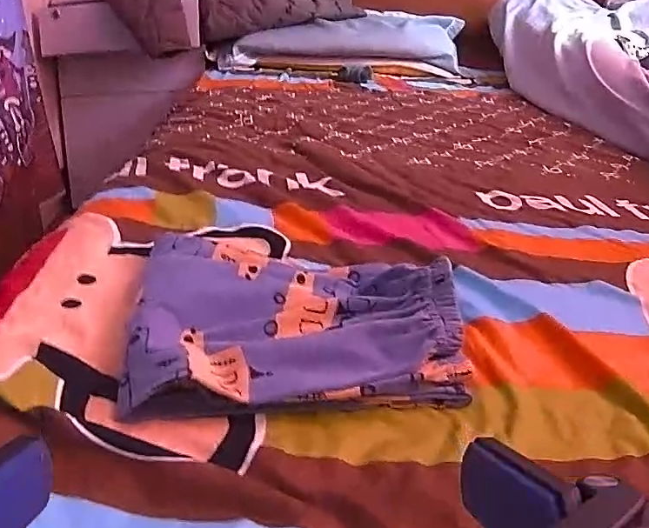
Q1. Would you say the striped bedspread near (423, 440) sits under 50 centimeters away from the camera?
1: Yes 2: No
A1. 1

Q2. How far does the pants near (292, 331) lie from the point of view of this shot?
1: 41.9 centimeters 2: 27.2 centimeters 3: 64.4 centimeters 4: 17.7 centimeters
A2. 1

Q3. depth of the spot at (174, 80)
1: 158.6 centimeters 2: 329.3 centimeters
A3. 1

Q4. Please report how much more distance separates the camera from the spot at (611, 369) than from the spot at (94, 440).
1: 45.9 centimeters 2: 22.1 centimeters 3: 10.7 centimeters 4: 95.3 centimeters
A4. 3

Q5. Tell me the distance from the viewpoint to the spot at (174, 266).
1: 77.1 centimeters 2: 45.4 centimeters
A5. 2

